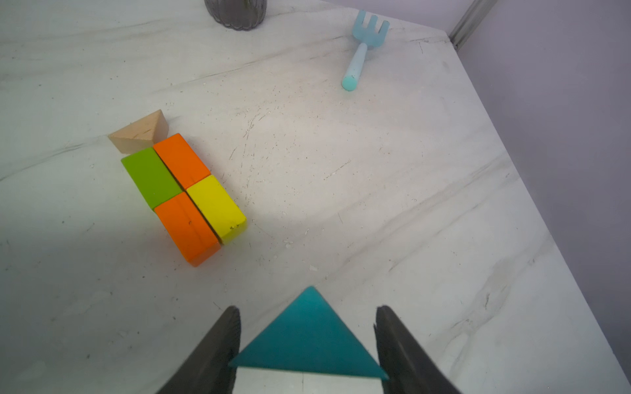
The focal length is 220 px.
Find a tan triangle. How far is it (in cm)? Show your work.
Location: (140, 131)
Opposite edges: (134, 122), (146, 147)
Apparent size = √((146 − 134)² + (147 − 122)²) = 28 px
Real size ≈ 2.8 cm
Distance from the camera = focal length × real size ÷ apparent size = 220 × 2.8 ÷ 28 = 22.0 cm
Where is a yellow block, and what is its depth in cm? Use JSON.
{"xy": [217, 205], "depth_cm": 22.1}
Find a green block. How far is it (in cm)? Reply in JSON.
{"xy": [150, 177], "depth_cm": 21.7}
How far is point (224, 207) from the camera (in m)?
0.22
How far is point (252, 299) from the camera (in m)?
0.22
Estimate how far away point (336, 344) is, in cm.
7.9
